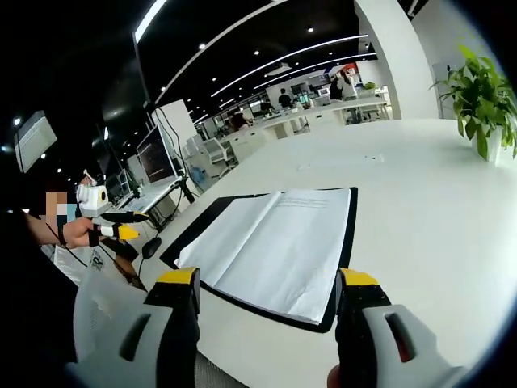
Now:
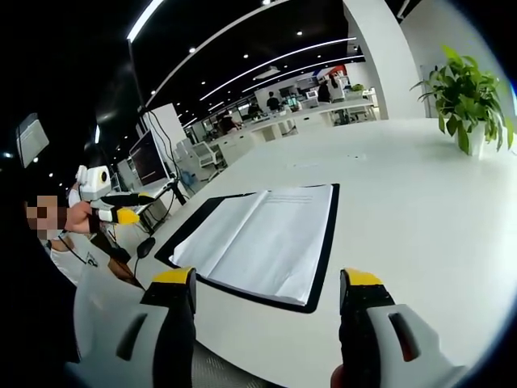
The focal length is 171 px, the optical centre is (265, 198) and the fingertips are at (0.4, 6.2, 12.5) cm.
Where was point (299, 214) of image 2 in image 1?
[315, 220]
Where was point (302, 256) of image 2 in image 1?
[318, 269]
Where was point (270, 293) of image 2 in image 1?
[282, 311]
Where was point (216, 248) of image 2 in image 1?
[225, 253]
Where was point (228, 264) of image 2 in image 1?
[237, 273]
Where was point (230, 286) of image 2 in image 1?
[238, 299]
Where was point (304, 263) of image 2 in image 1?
[320, 278]
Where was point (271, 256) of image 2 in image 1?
[284, 268]
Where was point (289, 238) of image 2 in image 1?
[304, 248]
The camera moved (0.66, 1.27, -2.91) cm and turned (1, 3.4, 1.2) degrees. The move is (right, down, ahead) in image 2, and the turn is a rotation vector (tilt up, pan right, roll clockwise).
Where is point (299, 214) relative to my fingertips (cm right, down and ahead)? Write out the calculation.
Same point in image 1: (315, 220)
Lens distortion: small
Corrected for the turn = (315, 220) rotated by (-1, -3.4, -1.2) degrees = (305, 222)
Disparity in y = 222 - 214 = 8 px, too small to triangulate
Depth by eye ≈ 34.9 cm
Right of the camera = (x - centre x) * depth / focal length = (299 - 265) * 34.9 / 171 = 6.9 cm
Down from the camera = (y - centre y) * depth / focal length = (214 - 198) * 34.9 / 171 = 3.3 cm
From the fingertips = (right, down, depth) - fingertips = (6.9, 3.3, 34.9) - (0.4, 6.2, 12.5) = (6.5, -2.9, 22.4) cm
Between the fingers? no
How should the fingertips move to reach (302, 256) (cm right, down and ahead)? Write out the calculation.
Same point in image 1: (318, 269)
Lens distortion: too large to triangulate
Depth by eye ≈ 25.1 cm
Right of the camera ≈ 5.7 cm
Down from the camera ≈ 9.0 cm
From the fingertips = (right, down, depth) - fingertips = (5.7, 9.0, 25.1) - (0.4, 6.2, 12.5) = (5.3, 2.8, 12.6) cm
Between the fingers? no
